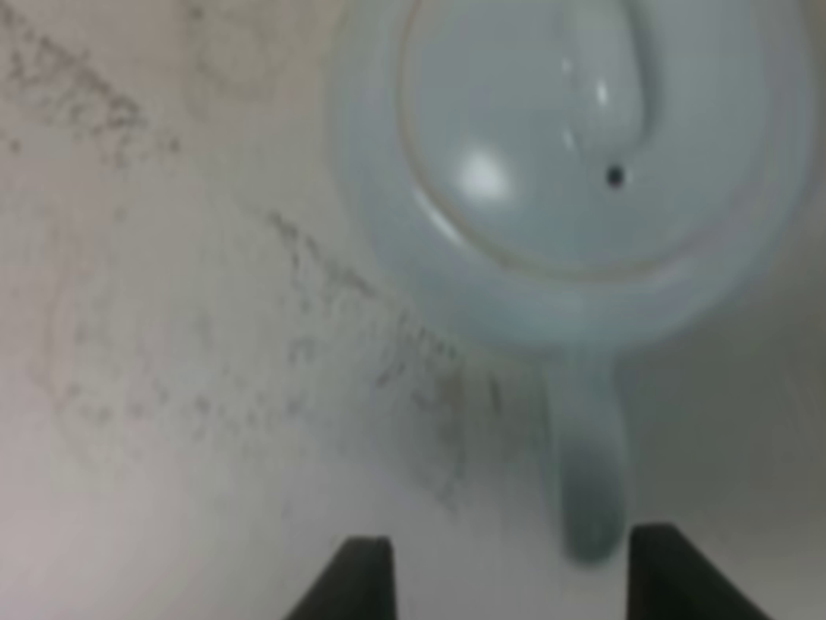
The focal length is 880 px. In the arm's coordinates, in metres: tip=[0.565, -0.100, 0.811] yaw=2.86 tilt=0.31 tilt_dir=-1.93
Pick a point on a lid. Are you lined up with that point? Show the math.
Lid: at (577, 125)
Spot straight below the gripper: (481, 469)
Gap right in the image ≈ 0.020 m
Gap up in the image ≈ 0.071 m
Image right, in the arm's axes = (cos(yaw), sin(yaw)) = (cos(2.86), sin(2.86)) = (-0.961, 0.278)
Image up, in the arm's axes = (-sin(yaw), cos(yaw)) = (-0.278, -0.961)
Move = gap right · image right + gap up · image up = 0.020 · (-0.961, 0.278) + 0.071 · (-0.278, -0.961) = (-0.039, -0.063) m
Goal = tip + move = (0.565, -0.100) + (-0.039, -0.063) = (0.526, -0.163) m
Length of the move = √((-0.039)² + (-0.063)²) = 0.074 m
Lined up (within 0.02 m)? 0.074 ≥ 0.02, so no
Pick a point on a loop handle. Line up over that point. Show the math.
Loop handle: at (586, 485)
Spot straight below the gripper: (481, 469)
Gap right in the image ≈ 0.022 m
Gap up in the image ≈ -0.004 m
Image right, in the arm's axes = (cos(yaw), sin(yaw)) = (cos(2.86), sin(2.86)) = (-0.961, 0.278)
Image up, in the arm's axes = (-sin(yaw), cos(yaw)) = (-0.278, -0.961)
Move = gap right · image right + gap up · image up = 0.022 · (-0.961, 0.278) + (-0.004) · (-0.278, -0.961) = (-0.020, 0.010) m
Goal = tip + move = (0.565, -0.100) + (-0.020, 0.010) = (0.545, -0.090) m
Length of the move = √((-0.020)² + 0.010²) = 0.022 m
Already lined up (within 0.02 m)? 0.022 ≥ 0.02, so no
